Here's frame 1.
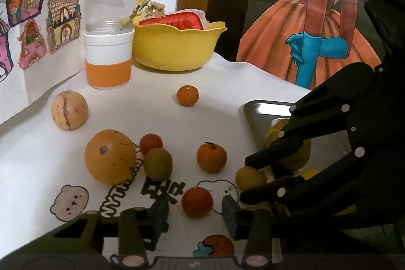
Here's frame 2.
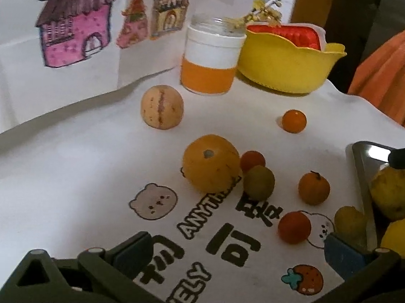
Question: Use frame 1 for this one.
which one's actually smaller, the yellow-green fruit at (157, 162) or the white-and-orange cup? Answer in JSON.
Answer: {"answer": "yellow-green fruit"}

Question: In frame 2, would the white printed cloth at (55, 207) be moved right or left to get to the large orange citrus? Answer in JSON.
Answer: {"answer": "right"}

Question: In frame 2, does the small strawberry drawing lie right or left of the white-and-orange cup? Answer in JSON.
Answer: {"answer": "right"}

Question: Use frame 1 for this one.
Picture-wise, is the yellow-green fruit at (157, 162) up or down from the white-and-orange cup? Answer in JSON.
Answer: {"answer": "down"}

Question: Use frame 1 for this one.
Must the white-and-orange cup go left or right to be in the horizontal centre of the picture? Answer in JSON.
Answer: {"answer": "right"}

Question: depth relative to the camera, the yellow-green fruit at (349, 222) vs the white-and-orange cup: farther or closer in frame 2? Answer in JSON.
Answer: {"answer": "closer"}

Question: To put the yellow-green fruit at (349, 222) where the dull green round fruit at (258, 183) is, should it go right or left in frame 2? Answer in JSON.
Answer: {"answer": "left"}

